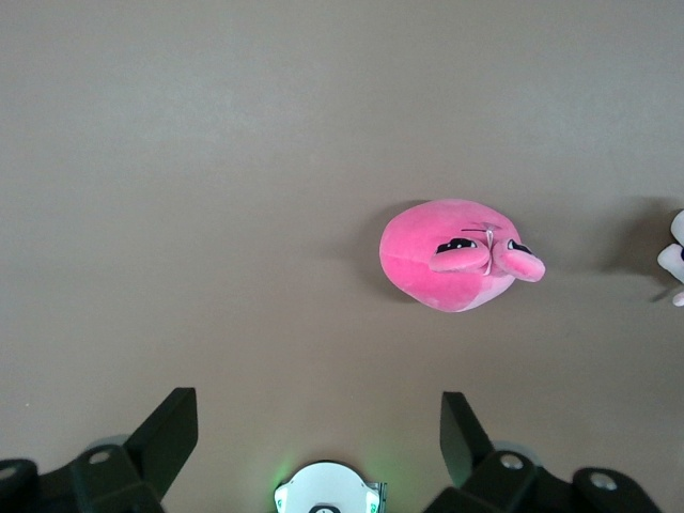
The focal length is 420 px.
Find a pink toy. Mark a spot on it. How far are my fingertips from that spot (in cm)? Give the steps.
Where the fingertips would meet: at (318, 417), depth ~ 16.4 cm
Pink toy: at (452, 253), depth ~ 43.9 cm
Forward = object depth - fingertip depth = 43.9 - 16.4 = 27.5 cm
Right of the fingertips ~ 12.4 cm
Down from the fingertips ~ -7.0 cm
Straight-line distance = sqrt(forward**2 + right**2 + down**2) = sqrt(27.5**2 + 12.4**2 + (-7.0)**2) = 31.0 cm
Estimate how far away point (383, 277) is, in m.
0.63
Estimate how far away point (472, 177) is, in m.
0.59
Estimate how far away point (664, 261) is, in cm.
59.2
